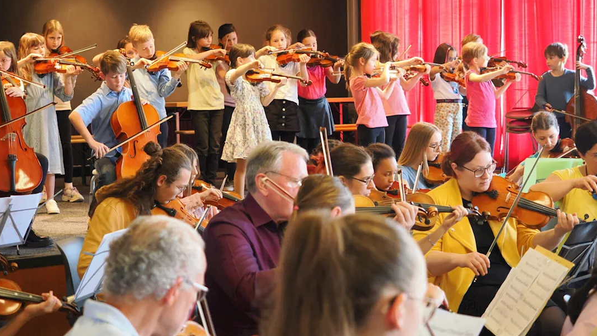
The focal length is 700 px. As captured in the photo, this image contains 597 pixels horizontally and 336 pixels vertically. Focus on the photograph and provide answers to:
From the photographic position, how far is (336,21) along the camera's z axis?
9.18 metres

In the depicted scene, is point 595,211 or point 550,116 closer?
point 595,211

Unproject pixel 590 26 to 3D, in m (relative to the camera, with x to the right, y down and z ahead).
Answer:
(2.86, -1.38, 6.92)

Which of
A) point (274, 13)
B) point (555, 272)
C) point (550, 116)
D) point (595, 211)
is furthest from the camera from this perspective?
point (274, 13)

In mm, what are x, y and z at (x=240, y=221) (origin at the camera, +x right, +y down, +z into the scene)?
(-174, 162, 2105)

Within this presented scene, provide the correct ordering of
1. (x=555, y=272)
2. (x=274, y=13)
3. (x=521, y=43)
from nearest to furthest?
(x=555, y=272)
(x=521, y=43)
(x=274, y=13)

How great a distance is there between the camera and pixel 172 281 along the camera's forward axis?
1422mm

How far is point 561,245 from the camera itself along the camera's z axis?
9.08 ft

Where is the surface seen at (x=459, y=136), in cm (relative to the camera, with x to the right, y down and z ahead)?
(68, -14, 298)

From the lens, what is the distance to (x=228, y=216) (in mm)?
2125

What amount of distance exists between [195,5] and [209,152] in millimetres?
3500

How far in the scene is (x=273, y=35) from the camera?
19.2ft

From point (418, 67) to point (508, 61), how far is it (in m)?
1.11

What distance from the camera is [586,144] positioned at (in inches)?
132

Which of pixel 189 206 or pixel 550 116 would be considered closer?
pixel 189 206

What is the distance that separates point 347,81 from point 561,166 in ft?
7.40

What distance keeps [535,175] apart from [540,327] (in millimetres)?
1538

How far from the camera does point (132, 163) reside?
4012 mm

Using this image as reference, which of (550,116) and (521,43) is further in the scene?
(521,43)

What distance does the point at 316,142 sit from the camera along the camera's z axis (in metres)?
5.84

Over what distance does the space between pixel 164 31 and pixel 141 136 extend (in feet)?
15.5

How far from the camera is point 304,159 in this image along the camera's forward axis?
7.84 ft

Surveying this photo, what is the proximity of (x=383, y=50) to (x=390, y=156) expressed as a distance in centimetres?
273
